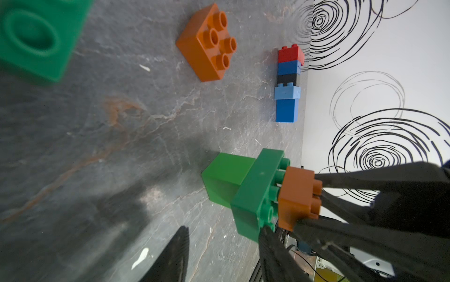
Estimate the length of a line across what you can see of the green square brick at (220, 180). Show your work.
Physical size ≈ 4.5 cm
Edge pixels: (210, 200), (234, 155)
Size in the image = √((234 - 210)² + (200 - 155)²) = 51 px
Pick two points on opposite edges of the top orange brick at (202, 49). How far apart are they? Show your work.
Physical size ≈ 3.6 cm
Edge pixels: (187, 60), (228, 32)
Size in the image = √((228 - 187)² + (60 - 32)²) = 50 px
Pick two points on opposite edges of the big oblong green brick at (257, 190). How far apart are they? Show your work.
Physical size ≈ 6.7 cm
Edge pixels: (247, 237), (268, 149)
Size in the image = √((268 - 247)² + (237 - 149)²) = 90 px
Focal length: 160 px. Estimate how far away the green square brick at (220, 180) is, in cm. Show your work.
Distance from the camera = focal length · physical size / size in the image = 160 · 4.5 / 51 = 14.1 cm
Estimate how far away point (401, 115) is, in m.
0.492
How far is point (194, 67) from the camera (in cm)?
11.4
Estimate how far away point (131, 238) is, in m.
0.090
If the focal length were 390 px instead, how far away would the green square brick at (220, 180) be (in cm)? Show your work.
Distance from the camera = focal length · physical size / size in the image = 390 · 4.5 / 51 = 34.4 cm
